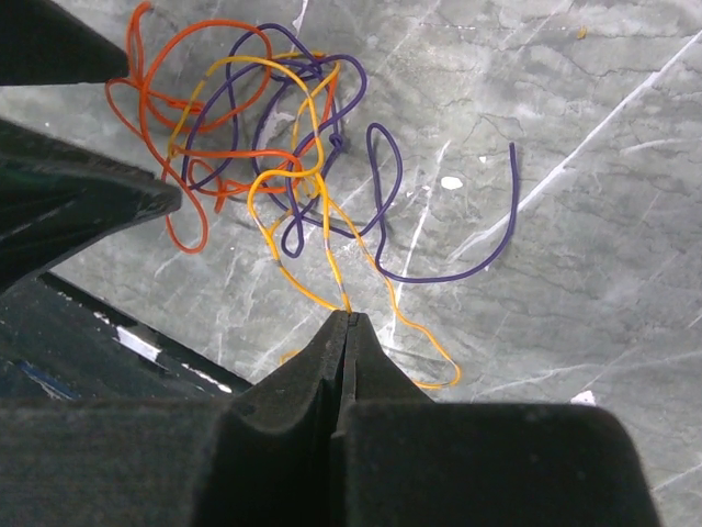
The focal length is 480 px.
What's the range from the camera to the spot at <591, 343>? 18.9 centimeters
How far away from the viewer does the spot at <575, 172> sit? 17.7 centimeters
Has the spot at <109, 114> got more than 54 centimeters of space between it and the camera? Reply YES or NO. NO
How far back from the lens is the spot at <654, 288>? 17.7 centimeters
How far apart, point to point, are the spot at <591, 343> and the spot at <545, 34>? 12.0 centimeters
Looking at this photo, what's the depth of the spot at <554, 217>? 18.3 centimeters
